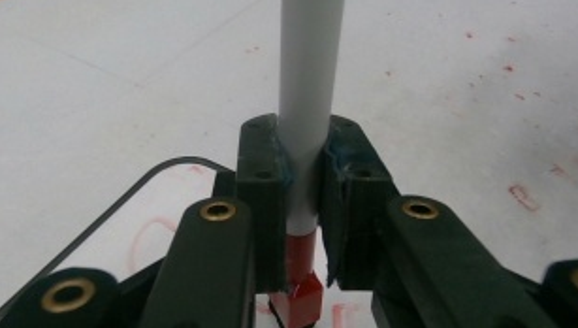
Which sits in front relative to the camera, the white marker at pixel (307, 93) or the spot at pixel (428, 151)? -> The white marker at pixel (307, 93).
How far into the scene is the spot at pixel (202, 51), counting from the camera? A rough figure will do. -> 10 inches.
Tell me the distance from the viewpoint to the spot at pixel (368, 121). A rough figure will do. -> 8 inches.
